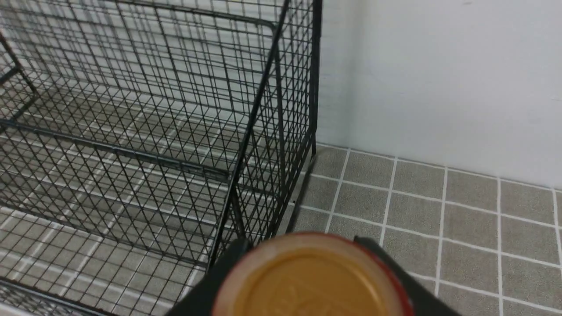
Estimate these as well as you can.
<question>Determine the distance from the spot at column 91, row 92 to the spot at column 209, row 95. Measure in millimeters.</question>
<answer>About 167 mm</answer>
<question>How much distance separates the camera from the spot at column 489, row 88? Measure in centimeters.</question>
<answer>About 32.4 cm</answer>
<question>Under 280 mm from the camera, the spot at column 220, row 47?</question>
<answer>No</answer>
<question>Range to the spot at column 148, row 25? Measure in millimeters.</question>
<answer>About 397 mm</answer>
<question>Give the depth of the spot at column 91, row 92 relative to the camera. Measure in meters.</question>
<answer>About 0.502 m</answer>
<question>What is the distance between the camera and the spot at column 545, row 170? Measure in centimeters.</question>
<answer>About 37.2 cm</answer>
